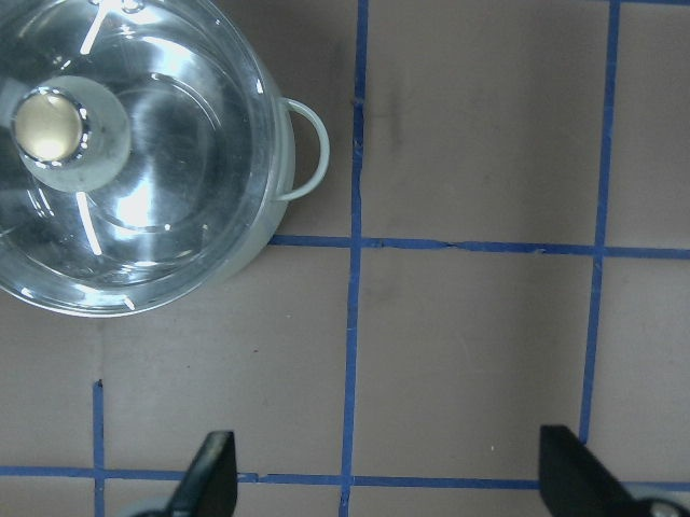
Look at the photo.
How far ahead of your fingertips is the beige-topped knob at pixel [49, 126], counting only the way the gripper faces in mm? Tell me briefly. 128 millimetres along the approach axis.
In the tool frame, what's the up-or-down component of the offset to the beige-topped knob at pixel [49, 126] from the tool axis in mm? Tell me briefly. That's 121 millimetres up, gripper frame.
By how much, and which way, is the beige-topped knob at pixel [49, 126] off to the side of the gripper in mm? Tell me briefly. Around 178 millimetres to the left.
